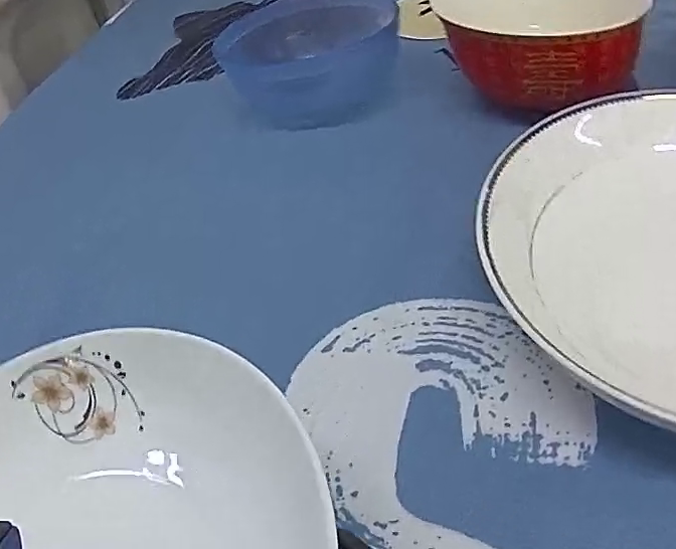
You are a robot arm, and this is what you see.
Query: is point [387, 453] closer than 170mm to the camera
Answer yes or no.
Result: No.
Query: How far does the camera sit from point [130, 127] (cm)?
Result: 43.8cm.
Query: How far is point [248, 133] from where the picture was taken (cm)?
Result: 40.0cm.
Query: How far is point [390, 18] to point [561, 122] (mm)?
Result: 124mm.
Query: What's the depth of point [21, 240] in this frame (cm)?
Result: 36.4cm.
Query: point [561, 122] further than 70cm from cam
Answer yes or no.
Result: No.
